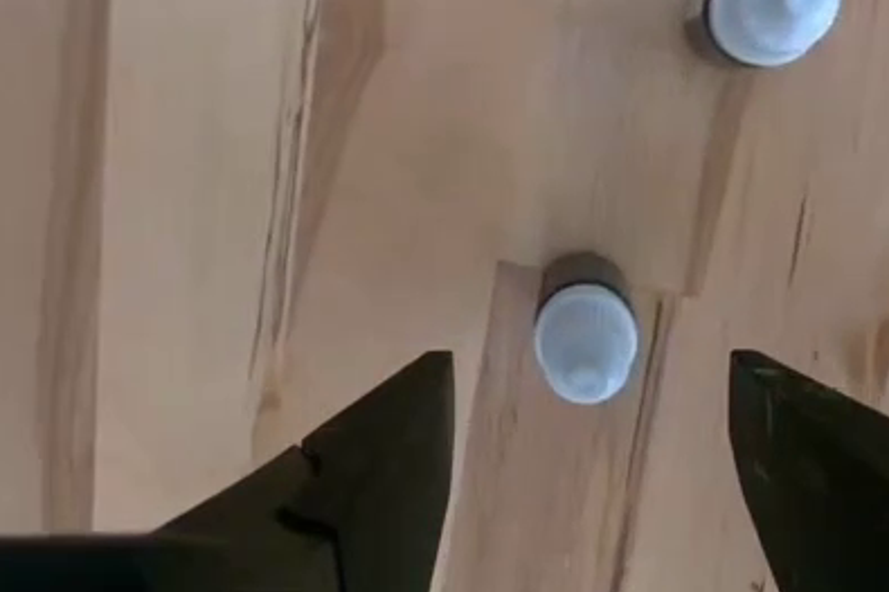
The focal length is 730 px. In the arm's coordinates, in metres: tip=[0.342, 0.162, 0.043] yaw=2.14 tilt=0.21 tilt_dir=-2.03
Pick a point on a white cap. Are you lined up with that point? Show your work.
White cap: at (586, 332)
Spot straight below the gripper: (602, 346)
Offset right in the image ~ -0.003 m
Offset up in the image ~ 0.002 m
Image right, in the arm's axes = (cos(yaw), sin(yaw)) = (cos(2.14), sin(2.14)) = (-0.539, 0.842)
Image up, in the arm's axes = (-sin(yaw), cos(yaw)) = (-0.842, -0.539)
Move = offset right * image right + offset up * image up = -0.003 * (-0.539, 0.842) + 0.002 * (-0.842, -0.539) = (0.000, -0.004) m
New position = tip + move = (0.342, 0.162) + (0.000, -0.004) = (0.342, 0.158) m
Distance to move = sqrt(0.000**2 + (-0.004)**2) = 0.004 m
Lined up (within 0.02 m)? 0.004 < 0.02, so yes
